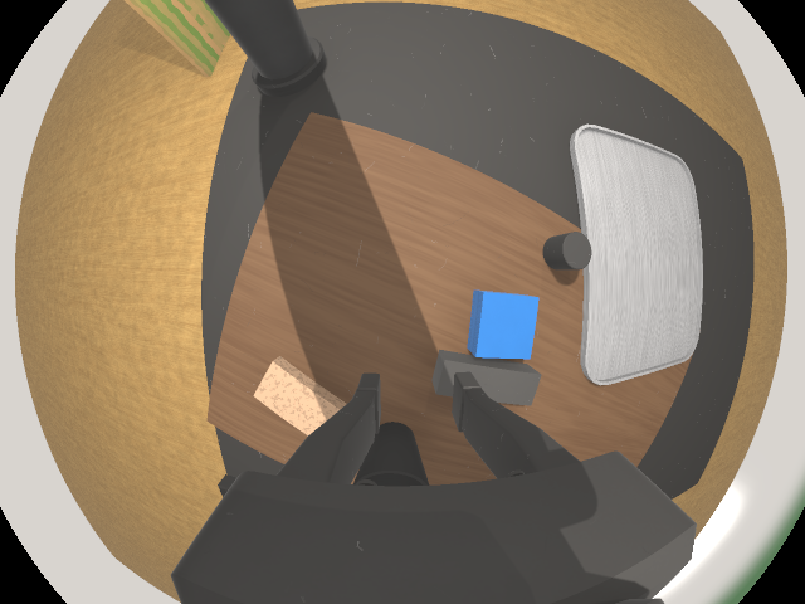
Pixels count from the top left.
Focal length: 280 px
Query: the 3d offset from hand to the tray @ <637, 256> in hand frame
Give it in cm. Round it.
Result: right by 28 centimetres, up by 9 centimetres, forward by 12 centimetres
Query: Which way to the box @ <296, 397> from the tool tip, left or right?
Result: left
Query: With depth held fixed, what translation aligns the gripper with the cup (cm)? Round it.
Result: left by 1 centimetre, down by 8 centimetres
